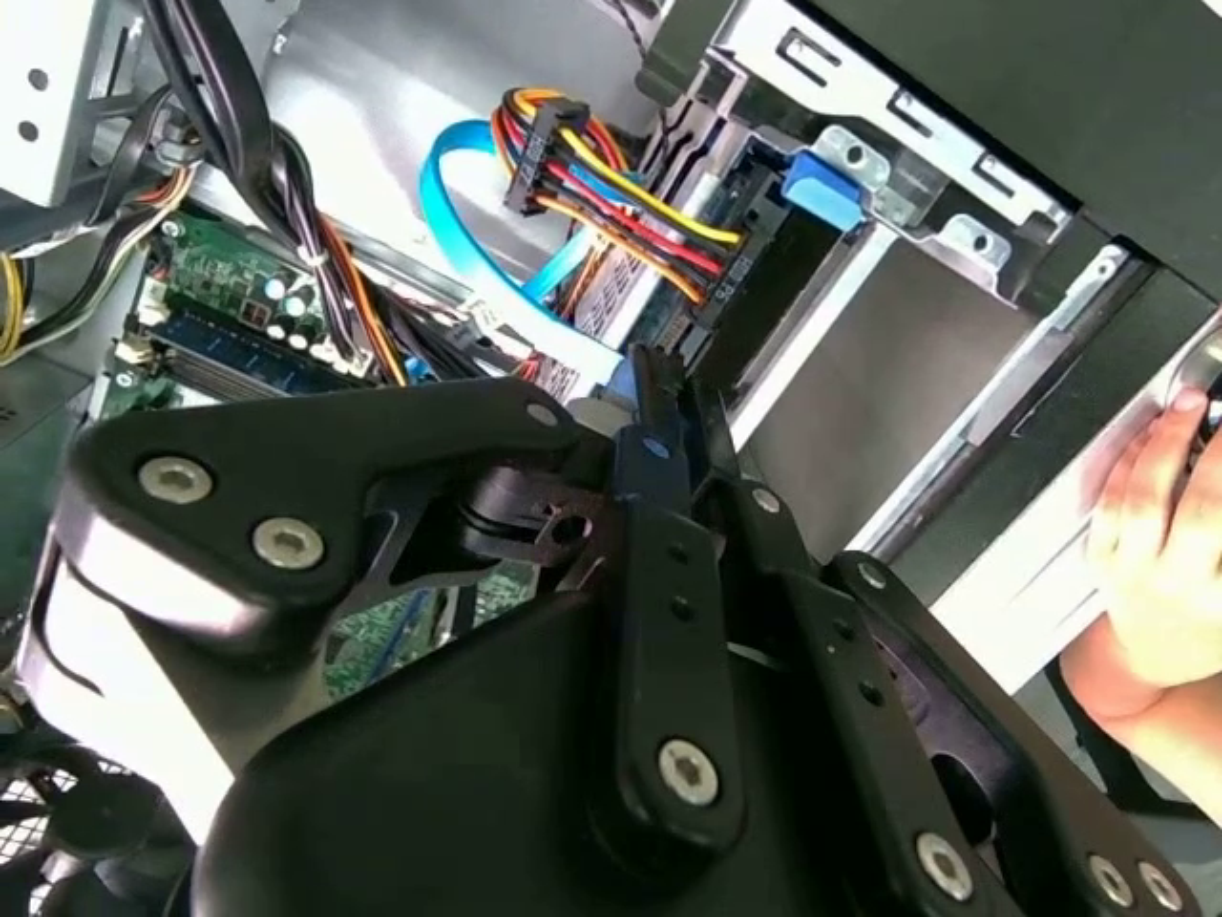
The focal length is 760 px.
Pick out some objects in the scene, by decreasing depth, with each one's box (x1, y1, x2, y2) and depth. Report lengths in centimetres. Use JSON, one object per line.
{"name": "green circuit board", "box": [166, 214, 315, 329], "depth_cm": 30.0}
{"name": "black cable bundle", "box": [17, 212, 147, 348], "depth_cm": 29.8}
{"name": "black cable bundle", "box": [372, 285, 485, 380], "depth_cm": 26.7}
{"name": "black cable bundle", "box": [84, 86, 172, 227], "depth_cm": 22.1}
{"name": "black cable bundle", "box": [143, 0, 407, 384], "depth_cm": 17.1}
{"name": "multicolored power cable", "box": [491, 88, 741, 304], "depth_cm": 15.9}

